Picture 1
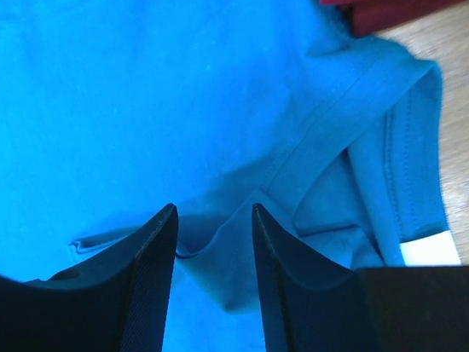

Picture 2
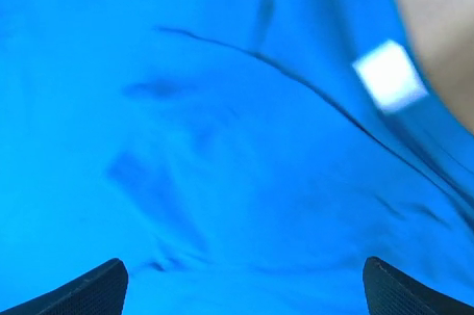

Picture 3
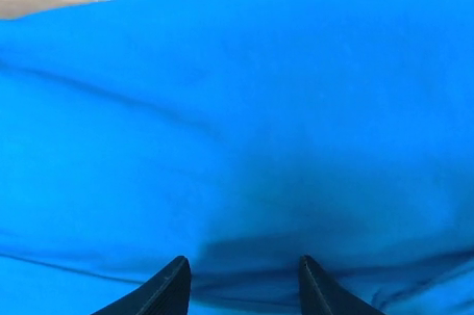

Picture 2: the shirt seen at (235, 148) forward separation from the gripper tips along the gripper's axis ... 0.106m.
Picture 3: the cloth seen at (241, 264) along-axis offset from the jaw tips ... 0.005m.
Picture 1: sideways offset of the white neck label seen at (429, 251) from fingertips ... 0.096m right.
